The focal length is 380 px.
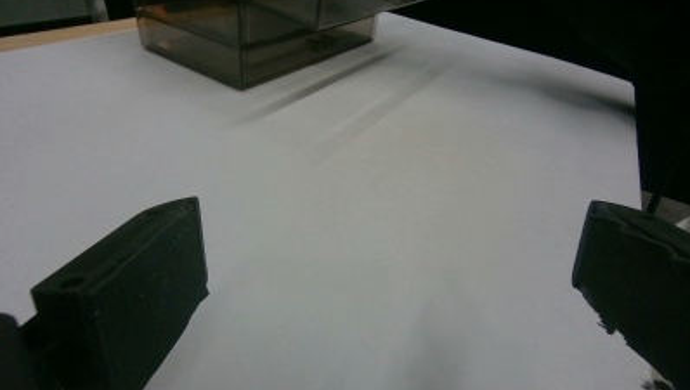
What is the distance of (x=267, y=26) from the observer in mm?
315

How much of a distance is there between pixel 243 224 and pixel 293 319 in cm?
6.4

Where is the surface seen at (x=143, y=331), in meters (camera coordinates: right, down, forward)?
(-0.037, 0.025, 0.069)

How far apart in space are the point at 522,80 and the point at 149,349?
47.8 centimetres

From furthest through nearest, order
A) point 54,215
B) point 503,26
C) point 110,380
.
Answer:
point 503,26 → point 54,215 → point 110,380

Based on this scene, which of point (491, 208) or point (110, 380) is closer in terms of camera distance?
point (110, 380)

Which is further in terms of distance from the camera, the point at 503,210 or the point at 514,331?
the point at 503,210

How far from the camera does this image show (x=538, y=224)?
9.14 inches

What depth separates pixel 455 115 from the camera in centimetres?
34.2

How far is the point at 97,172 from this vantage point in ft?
0.719

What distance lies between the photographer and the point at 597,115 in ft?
1.275

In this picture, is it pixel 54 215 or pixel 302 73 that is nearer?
pixel 54 215

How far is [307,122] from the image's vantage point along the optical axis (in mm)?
297

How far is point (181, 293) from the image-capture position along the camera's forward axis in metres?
0.080

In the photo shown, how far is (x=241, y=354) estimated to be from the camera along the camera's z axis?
145 mm

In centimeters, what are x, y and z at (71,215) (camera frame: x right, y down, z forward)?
(-13.8, 1.1, 19.1)

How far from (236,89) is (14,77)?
166mm

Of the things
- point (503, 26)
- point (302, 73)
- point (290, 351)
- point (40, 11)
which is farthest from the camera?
point (40, 11)

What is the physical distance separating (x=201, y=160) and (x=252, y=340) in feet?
0.435

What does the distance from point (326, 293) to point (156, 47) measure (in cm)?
31.0

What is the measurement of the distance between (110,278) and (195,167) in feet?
0.604

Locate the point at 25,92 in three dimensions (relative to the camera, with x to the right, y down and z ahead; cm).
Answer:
(-23.5, -7.5, 27.9)

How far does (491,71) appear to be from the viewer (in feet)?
1.482
